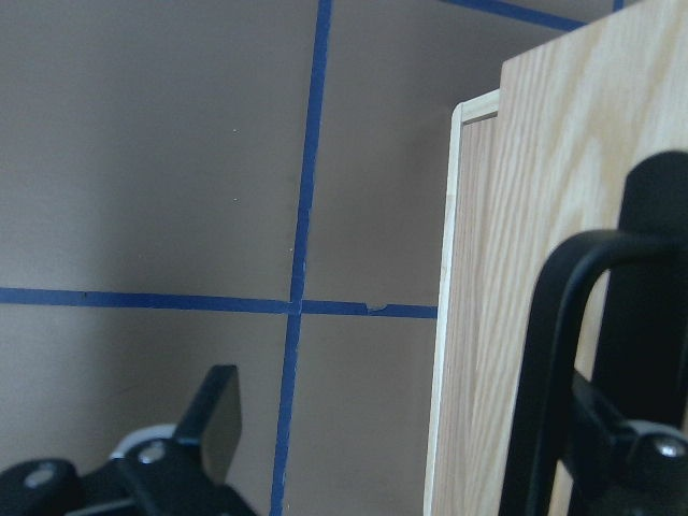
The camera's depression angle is 74 deg.
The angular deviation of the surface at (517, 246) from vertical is 4 deg.
